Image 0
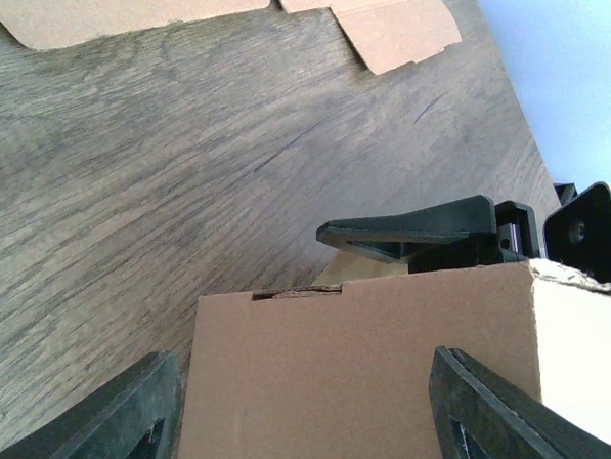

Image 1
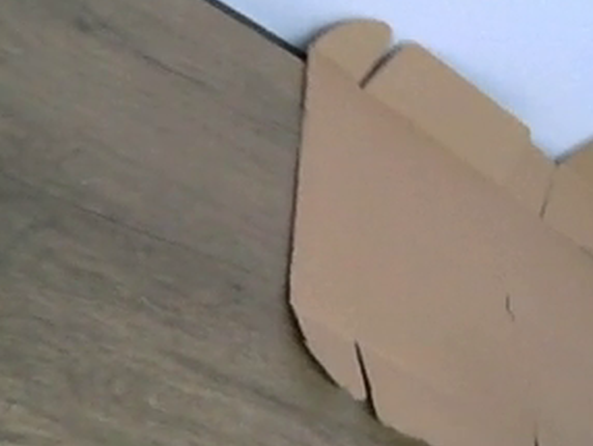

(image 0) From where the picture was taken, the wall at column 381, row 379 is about 115 mm away.
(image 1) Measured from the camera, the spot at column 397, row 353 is 563 mm away.
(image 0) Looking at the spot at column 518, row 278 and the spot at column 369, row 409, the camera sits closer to the spot at column 518, row 278.
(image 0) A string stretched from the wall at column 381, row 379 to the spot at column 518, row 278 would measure 48 mm.
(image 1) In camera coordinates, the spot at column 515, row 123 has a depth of 765 mm.
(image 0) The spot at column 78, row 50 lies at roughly 205 mm from the camera.
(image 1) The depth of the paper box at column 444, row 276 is 649 mm.
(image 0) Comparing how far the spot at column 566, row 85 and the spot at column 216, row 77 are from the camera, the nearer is the spot at column 216, row 77.
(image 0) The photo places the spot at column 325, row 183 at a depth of 300 mm.
